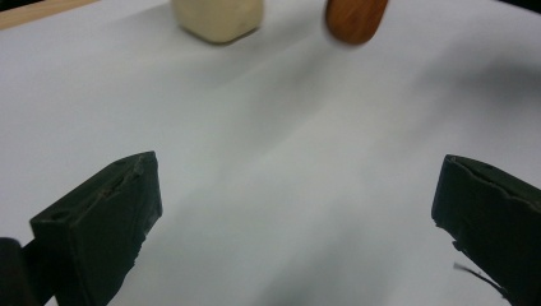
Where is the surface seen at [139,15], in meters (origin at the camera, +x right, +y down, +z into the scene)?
(-0.159, -0.167, 0.335)

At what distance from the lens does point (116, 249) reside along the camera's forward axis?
0.067 meters

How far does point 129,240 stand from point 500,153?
0.275 meters

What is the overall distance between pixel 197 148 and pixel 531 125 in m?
0.296

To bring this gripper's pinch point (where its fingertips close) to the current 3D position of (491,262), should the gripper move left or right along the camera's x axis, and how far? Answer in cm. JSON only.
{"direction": "right", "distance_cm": 4.6}

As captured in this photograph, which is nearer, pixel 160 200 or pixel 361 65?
pixel 160 200

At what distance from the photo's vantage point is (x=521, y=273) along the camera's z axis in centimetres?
6.3

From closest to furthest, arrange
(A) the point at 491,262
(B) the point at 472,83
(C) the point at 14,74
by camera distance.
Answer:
(A) the point at 491,262 → (C) the point at 14,74 → (B) the point at 472,83

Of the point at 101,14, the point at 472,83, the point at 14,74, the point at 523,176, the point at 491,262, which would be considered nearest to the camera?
the point at 491,262

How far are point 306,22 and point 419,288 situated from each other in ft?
1.021

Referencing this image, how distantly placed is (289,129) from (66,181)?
0.164m

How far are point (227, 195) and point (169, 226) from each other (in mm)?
41

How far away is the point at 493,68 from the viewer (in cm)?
30.6

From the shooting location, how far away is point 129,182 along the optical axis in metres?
0.073

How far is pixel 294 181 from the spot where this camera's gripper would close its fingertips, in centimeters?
8.8

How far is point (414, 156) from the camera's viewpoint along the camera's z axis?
220 millimetres

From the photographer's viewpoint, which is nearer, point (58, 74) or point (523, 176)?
point (523, 176)

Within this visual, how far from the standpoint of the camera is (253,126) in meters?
0.230

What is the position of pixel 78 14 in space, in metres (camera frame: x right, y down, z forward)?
(-0.231, -0.167, 0.330)

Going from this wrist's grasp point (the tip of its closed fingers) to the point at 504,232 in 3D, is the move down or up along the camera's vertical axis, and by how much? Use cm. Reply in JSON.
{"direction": "down", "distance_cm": 1.7}

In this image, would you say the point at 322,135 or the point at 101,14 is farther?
the point at 101,14

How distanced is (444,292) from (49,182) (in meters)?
0.258

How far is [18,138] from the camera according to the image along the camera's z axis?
0.681ft

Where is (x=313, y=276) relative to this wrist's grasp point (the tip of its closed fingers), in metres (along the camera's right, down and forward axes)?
(0.015, 0.069, 0.047)

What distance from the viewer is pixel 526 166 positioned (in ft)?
0.721

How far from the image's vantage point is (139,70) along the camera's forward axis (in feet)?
0.878

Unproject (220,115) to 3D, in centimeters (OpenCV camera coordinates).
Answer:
(-4.3, -3.2, 23.6)
